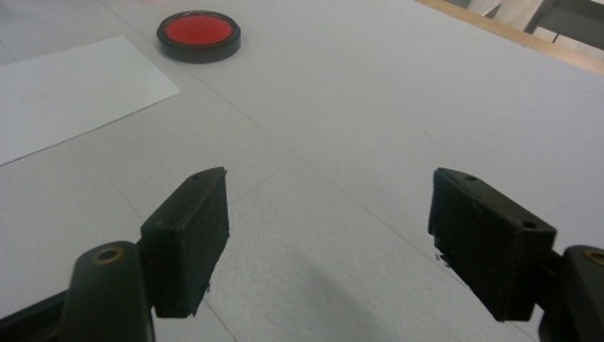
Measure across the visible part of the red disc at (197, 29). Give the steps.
Physical size ≈ 5.5 cm
Endpoints: (165, 29), (232, 29)
Size in the image = 232 - 165 = 67 px
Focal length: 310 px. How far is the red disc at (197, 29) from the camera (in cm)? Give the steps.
Distance = focal length × physical size / size in the image = 310 × 5.5 / 67 = 25.4 cm
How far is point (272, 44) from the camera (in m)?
0.281
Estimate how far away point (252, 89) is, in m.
0.236
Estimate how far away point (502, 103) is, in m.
0.253
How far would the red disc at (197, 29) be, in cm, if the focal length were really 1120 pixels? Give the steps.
Distance = focal length × physical size / size in the image = 1120 × 5.5 / 67 = 91.9 cm
